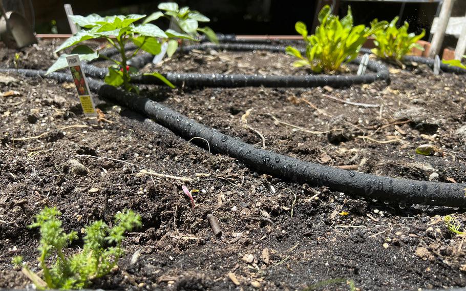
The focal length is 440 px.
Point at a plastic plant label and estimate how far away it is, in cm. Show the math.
Pixel: (81, 85)
Opposite edges: (71, 55), (91, 116)
Apparent size = sqrt((91 - 71)**2 + (116 - 55)**2) = 64 px
Actual size ~ 7.5 cm
Distance = focal length * actual size / apparent size = 440 * 7.5 / 64 = 51.6 cm
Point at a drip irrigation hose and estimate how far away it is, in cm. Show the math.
Pixel: (247, 78)
Opposite edges: (83, 66), (388, 76)
Apparent size = sqrt((388 - 83)**2 + (76 - 66)**2) = 305 px
Actual size ~ 46.5 cm
Distance = focal length * actual size / apparent size = 440 * 46.5 / 305 = 67.1 cm
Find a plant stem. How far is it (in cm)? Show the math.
Pixel: (124, 64)
Opposite edges: (122, 36), (127, 90)
Apparent size = sqrt((127 - 122)**2 + (90 - 36)**2) = 54 px
Actual size ~ 7.3 cm
Distance = focal length * actual size / apparent size = 440 * 7.3 / 54 = 59.5 cm
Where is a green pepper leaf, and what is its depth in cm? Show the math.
Pixel: (77, 50)
Opposite edges: (45, 73), (93, 50)
Apparent size = sqrt((93 - 45)**2 + (73 - 50)**2) = 53 px
Actual size ~ 6.3 cm
Distance = focal length * actual size / apparent size = 440 * 6.3 / 53 = 52.3 cm
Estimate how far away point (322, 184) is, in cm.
44.3
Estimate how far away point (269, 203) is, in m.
0.423
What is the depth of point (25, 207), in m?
0.400
